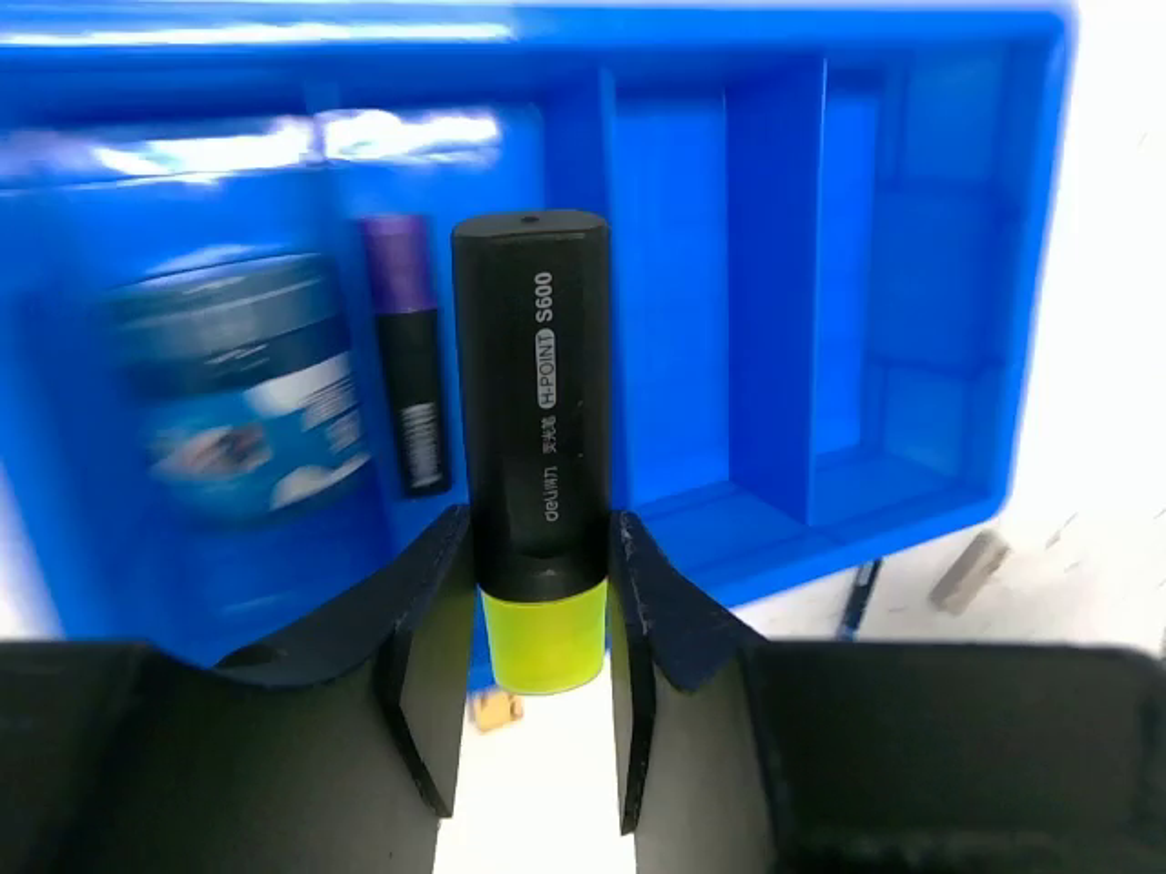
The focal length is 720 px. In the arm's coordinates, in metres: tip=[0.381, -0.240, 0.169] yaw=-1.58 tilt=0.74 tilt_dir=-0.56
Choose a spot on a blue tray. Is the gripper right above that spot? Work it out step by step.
Blue tray: at (811, 346)
Where the gripper would land: (543, 524)
Offset right in the picture ≈ 0.147 m
Offset up in the picture ≈ 0.017 m
Picture right, in the arm's axes = (cos(yaw), sin(yaw)) = (cos(-1.58), sin(-1.58)) = (-0.009, -1.000)
Picture up, in the arm's axes = (-sin(yaw), cos(yaw)) = (1.000, -0.009)
Move = offset right * picture right + offset up * picture up = 0.147 * (-0.009, -1.000) + 0.017 * (1.000, -0.009) = (0.016, -0.147) m
Goal = tip + move = (0.381, -0.240) + (0.016, -0.147) = (0.397, -0.387) m
Distance to move = sqrt(0.016^2 + (-0.147)^2) = 0.148 m
Lined up (within 0.02 m)? 0.148 >= 0.02, so no
